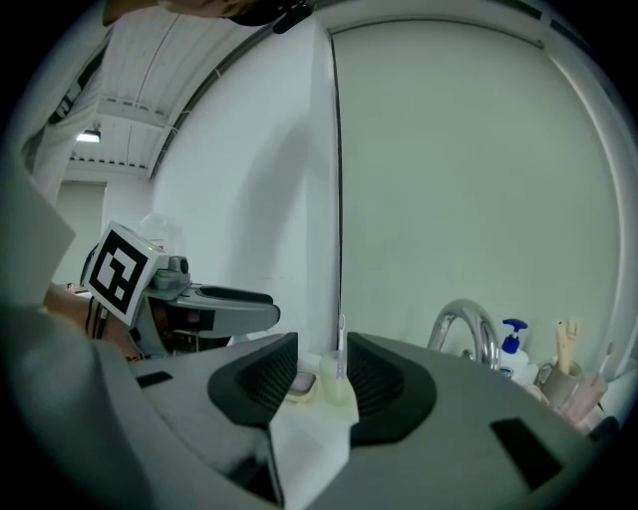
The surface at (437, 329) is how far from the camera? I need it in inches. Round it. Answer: It's roughly 7 in from the lens.
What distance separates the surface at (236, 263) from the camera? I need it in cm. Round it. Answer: Roughly 48 cm.
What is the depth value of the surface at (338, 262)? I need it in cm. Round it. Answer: 48 cm from the camera.
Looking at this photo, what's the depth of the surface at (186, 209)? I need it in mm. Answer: Close to 715 mm.
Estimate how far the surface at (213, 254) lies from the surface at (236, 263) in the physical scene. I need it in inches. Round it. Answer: Approximately 7 in.
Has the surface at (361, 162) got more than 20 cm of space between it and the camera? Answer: yes
